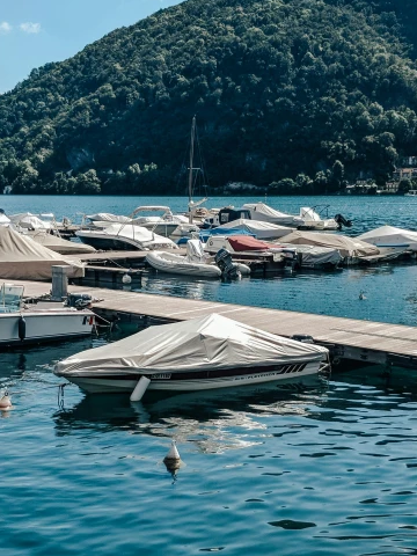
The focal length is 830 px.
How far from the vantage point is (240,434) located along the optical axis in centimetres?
1740

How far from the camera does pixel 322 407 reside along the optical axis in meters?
19.9

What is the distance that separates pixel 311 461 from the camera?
15.8 m

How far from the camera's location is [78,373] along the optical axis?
62.1 feet

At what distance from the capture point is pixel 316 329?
988 inches

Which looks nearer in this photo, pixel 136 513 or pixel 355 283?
pixel 136 513

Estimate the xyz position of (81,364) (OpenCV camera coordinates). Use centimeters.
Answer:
(-293, 199, 1903)

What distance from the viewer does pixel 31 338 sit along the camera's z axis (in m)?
25.7

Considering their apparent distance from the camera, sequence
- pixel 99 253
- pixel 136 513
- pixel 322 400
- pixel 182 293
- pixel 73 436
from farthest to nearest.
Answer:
1. pixel 99 253
2. pixel 182 293
3. pixel 322 400
4. pixel 73 436
5. pixel 136 513

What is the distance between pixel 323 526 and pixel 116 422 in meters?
6.89

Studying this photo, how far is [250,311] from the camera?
28.2m

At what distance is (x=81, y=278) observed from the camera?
39947mm

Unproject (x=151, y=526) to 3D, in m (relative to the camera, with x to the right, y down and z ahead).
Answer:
(-0.87, 3.79, 12.53)

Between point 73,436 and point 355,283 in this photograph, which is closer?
point 73,436

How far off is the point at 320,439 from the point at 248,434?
1.49m

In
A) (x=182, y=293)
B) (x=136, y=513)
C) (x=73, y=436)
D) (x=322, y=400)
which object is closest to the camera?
(x=136, y=513)

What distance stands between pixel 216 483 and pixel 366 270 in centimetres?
3967

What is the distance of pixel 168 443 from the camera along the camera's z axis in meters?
16.7

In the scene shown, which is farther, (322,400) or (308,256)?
(308,256)

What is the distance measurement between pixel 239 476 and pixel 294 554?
3.33 m

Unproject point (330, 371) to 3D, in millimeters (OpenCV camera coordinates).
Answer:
(3288, 2515, 22455)

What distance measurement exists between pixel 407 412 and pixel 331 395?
2.12 meters

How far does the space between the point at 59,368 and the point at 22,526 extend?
22.7 ft
